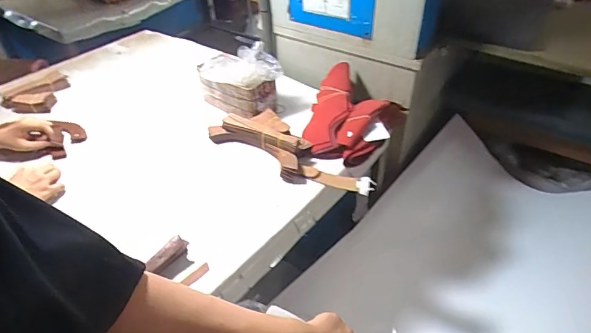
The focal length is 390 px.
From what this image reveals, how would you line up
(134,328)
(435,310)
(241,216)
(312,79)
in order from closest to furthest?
(134,328)
(435,310)
(241,216)
(312,79)

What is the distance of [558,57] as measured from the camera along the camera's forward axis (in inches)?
33.02

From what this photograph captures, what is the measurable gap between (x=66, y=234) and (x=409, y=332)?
844mm

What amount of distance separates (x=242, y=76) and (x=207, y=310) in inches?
26.27

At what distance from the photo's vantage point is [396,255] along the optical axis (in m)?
1.101

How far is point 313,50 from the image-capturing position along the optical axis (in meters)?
1.124

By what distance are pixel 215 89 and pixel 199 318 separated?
69.3 cm

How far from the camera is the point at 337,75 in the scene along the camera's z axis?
986 mm

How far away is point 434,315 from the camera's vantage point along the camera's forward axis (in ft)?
3.182

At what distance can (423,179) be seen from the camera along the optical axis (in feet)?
3.949

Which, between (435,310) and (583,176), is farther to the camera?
(583,176)

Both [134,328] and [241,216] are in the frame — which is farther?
[241,216]

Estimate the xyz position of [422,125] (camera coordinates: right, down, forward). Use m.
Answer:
(0.369, -0.121, 1.147)

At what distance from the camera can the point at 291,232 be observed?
72.8cm

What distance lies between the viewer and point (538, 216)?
1.028m

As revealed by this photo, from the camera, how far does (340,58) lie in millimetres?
1073

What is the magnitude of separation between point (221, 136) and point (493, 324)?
750mm

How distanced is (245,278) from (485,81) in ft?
2.709

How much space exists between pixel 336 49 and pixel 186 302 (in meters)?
0.818

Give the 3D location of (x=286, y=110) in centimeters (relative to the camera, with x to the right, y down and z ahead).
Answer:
(-2.4, -14.5, 100.3)

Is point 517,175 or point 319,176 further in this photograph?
point 517,175

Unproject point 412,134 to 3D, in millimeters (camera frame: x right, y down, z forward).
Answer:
(321, -89, 1091)

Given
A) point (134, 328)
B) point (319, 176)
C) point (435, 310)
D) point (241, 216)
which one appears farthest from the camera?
point (241, 216)
